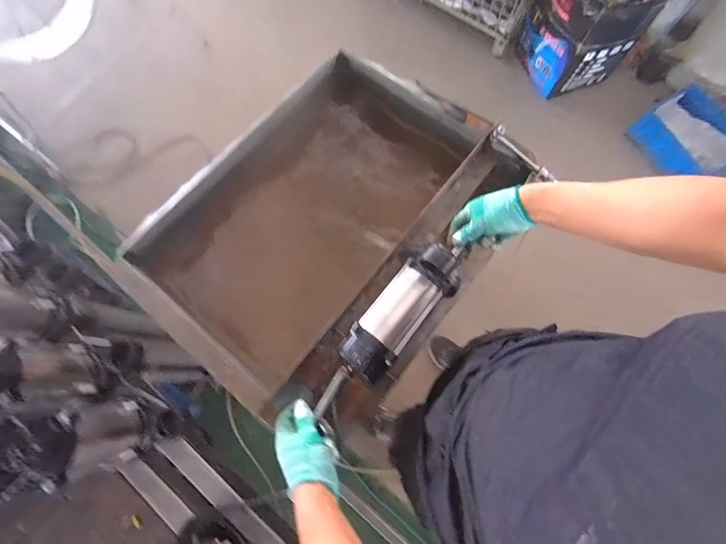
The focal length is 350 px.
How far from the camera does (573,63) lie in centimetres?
147.6

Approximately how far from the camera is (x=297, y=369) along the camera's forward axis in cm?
62.1

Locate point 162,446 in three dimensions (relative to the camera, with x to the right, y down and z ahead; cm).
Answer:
(-33.6, 29.2, 57.9)

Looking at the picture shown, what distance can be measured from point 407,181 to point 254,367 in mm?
578

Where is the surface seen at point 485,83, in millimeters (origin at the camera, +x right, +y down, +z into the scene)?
(653, -1013, 1874)

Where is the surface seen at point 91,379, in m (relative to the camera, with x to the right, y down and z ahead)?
(-0.453, 0.180, 0.577)

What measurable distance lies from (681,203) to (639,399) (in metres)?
0.273

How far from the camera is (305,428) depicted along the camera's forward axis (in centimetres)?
50.0

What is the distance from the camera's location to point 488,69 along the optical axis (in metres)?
1.806

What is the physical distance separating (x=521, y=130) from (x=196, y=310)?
6.269ft

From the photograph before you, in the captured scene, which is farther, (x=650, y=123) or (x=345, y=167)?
(x=650, y=123)

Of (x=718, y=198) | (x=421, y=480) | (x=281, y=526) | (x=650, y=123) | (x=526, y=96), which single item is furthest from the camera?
(x=526, y=96)

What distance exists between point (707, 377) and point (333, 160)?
2.675 ft

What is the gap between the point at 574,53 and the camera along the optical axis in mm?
1432

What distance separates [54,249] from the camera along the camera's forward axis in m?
1.307

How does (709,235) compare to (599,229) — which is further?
(599,229)

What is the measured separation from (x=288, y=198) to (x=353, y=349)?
0.461 m

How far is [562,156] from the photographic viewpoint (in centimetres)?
196.7

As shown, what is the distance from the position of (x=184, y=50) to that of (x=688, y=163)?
256.0 cm

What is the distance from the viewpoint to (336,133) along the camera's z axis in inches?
34.95

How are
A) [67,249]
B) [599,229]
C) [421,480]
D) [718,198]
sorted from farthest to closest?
[67,249] → [421,480] → [599,229] → [718,198]

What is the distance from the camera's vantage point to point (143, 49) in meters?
1.887
